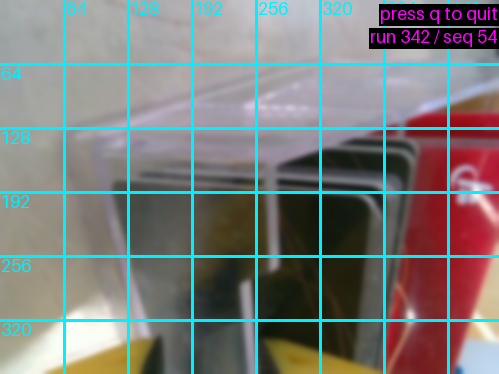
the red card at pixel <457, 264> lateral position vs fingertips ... right by 7 cm
